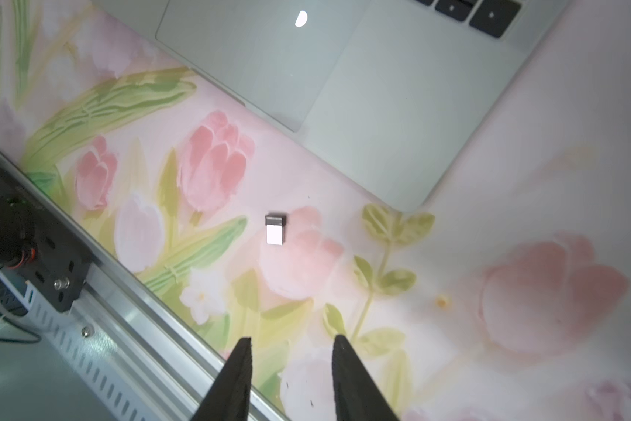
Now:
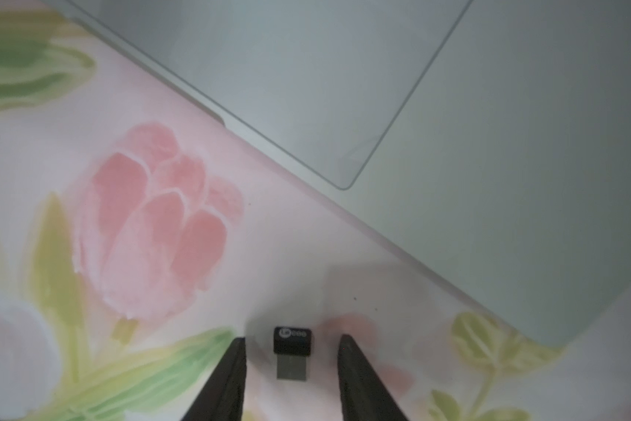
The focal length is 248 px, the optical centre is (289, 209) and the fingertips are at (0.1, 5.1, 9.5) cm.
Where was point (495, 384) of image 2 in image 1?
[391, 252]
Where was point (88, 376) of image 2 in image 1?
[176, 246]
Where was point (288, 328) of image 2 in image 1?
[274, 215]
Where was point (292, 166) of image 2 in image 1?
[274, 123]
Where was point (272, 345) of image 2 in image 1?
[264, 225]
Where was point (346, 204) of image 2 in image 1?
[299, 140]
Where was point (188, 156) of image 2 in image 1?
[231, 125]
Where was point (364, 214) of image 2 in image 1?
[306, 144]
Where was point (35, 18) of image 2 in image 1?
[176, 70]
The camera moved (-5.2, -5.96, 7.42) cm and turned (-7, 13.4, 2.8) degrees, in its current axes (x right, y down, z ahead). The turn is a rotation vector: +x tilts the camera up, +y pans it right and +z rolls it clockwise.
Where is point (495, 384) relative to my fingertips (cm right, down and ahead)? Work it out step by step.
In image 1: (391, 252)
Lens distortion: small
Corrected for the turn = (391, 252) rotated by (7, -13.4, -2.8) degrees = (328, 216)
Shift in y = 216 - 384 = -168 px
Pixels from centre = 216 - 209 = 7 px
Depth = (focal length × move down - pixels from centre × move ahead) / shift = (248 × (-5.96) - 7 × 7.42) / (-168) = (-1478.08 - 51.94) / (-168) = -1530.02 / (-168) = 9.1 cm
Right of the camera ≈ 7.6 cm
Down from the camera ≈ 6.0 cm
From the fingertips = (right, down, depth) - fingertips = (7.6, 6.0, 9.1) - (0.1, 5.1, 9.5) = (7.5, 0.9, -0.4) cm
Between the fingers? no
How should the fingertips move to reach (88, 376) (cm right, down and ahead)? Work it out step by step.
In image 1: (176, 246)
Lens distortion: small
Corrected for the turn = (176, 246) rotated by (7, -13.4, -2.8) degrees = (100, 226)
Shift in y = 226 - 376 = -150 px
Pixels from centre = 226 - 209 = 17 px
Depth = (focal length × move down - pixels from centre × move ahead) / shift = (248 × (-5.96) - 17 × 7.42) / (-150) = (-1478.08 - 126.14) / (-150) = -1604.22 / (-150) = 10.7 cm
Right of the camera ≈ -8.7 cm
Down from the camera ≈ 6.7 cm
From the fingertips = (right, down, depth) - fingertips = (-8.7, 6.7, 10.7) - (0.1, 5.1, 9.5) = (-8.8, 1.6, 1.2) cm
Between the fingers? no
